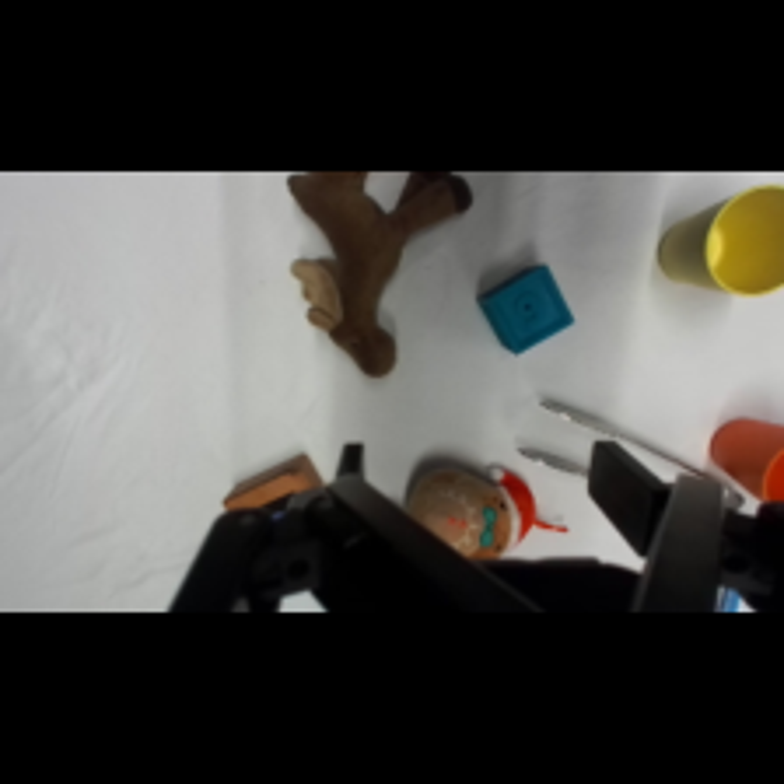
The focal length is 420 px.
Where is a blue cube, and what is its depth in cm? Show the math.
Pixel: (530, 309)
Edges: (493, 328), (558, 293)
Size in the image = √((558 - 493)² + (328 - 293)²) = 74 px
True size ≈ 6.0 cm
Distance = focal length × true size / size in the image = 420 × 6.0 / 74 = 34.1 cm
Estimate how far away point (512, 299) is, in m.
0.362
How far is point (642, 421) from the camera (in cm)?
42.7
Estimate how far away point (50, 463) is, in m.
0.452
